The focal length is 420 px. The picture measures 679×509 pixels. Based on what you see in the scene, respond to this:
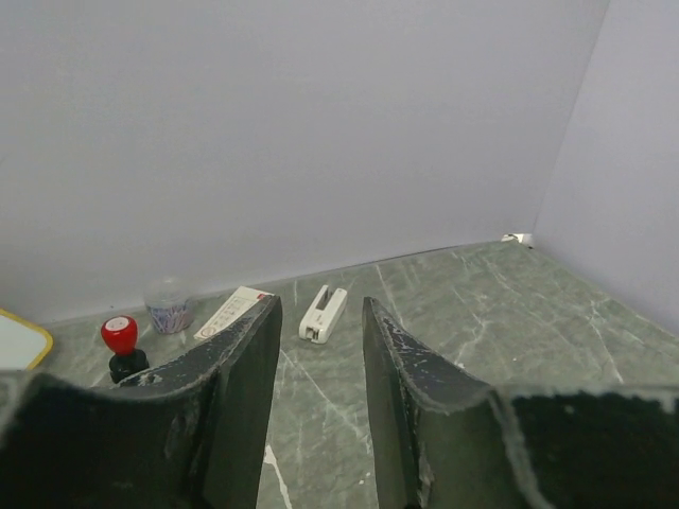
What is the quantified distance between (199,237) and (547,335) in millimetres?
520

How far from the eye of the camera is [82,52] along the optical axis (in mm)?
440

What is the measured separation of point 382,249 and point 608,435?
724 millimetres

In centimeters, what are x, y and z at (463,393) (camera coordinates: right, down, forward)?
(2.2, 2.4, 7.2)

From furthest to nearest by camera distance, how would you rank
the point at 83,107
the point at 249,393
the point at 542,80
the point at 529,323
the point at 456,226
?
the point at 456,226 → the point at 542,80 → the point at 529,323 → the point at 83,107 → the point at 249,393

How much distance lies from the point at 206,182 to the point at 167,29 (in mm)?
188

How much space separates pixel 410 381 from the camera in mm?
80

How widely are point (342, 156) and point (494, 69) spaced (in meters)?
0.28

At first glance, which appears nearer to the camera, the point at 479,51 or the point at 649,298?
the point at 479,51

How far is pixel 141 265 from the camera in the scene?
586 mm

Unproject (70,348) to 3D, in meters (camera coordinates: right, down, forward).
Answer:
(-0.334, 0.114, 0.513)

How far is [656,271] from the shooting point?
0.67 metres

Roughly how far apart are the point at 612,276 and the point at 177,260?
2.421 feet

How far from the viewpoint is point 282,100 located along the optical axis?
0.55m

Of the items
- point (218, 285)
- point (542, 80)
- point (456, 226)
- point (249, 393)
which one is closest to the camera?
point (249, 393)

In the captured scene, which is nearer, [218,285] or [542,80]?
[218,285]

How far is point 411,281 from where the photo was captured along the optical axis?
69.2 cm

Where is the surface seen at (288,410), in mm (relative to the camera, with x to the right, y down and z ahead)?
(-55, 168, 452)

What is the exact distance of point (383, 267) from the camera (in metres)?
0.72

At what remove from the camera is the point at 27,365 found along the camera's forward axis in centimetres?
45.0

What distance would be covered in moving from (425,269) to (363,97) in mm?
307

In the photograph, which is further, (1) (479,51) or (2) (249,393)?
(1) (479,51)

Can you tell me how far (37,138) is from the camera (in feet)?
1.51
